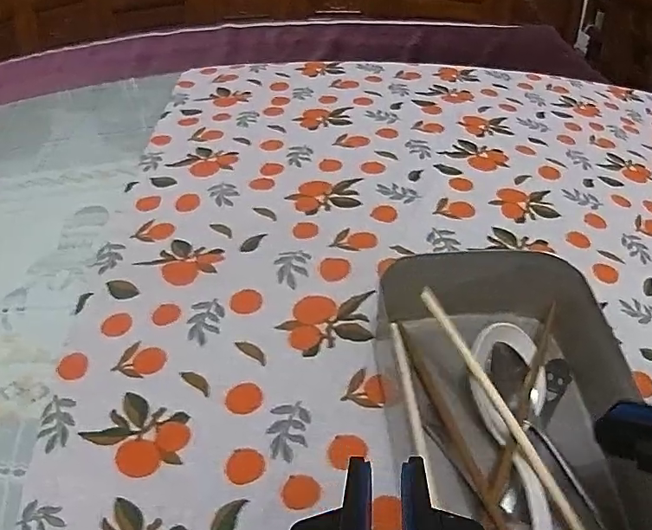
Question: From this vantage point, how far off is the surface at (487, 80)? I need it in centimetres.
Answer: That's 62.8 centimetres.

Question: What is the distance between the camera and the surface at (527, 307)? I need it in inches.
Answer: Approximately 12.6 inches.

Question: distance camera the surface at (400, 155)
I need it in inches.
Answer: Its depth is about 18.9 inches.

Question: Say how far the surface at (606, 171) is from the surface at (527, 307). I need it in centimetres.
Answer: approx 24.9 centimetres

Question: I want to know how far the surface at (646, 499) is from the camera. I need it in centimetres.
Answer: Depth: 20.9 centimetres.

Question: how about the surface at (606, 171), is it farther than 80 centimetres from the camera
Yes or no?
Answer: no

